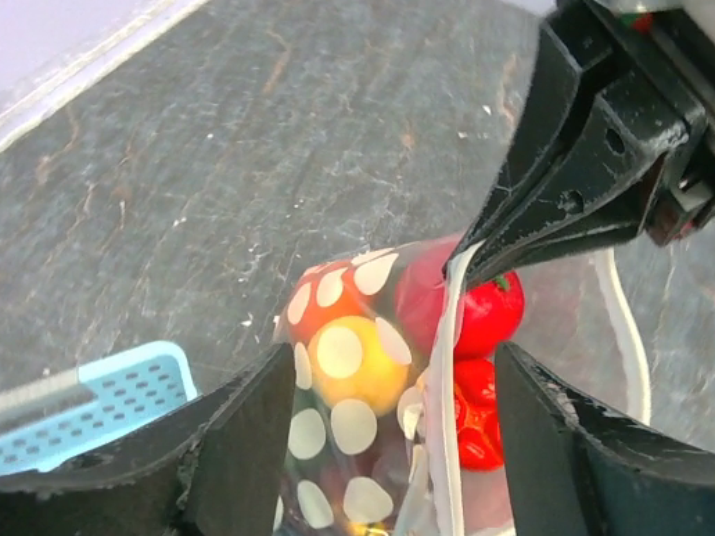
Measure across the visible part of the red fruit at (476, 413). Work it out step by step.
Physical size ≈ 6.0 cm
Endpoints: (471, 360), (482, 470)
Apparent size = √((482 - 471)² + (470 - 360)²) = 111 px
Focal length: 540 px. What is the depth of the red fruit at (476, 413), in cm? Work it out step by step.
Depth = focal length · physical size / apparent size = 540 · 6.0 / 111 = 29.2 cm
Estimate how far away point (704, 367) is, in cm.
43.1
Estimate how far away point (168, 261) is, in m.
0.475
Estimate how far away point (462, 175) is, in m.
0.528
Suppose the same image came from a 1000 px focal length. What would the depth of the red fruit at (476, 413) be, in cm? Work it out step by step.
Depth = focal length · physical size / apparent size = 1000 · 6.0 / 111 = 54.1 cm
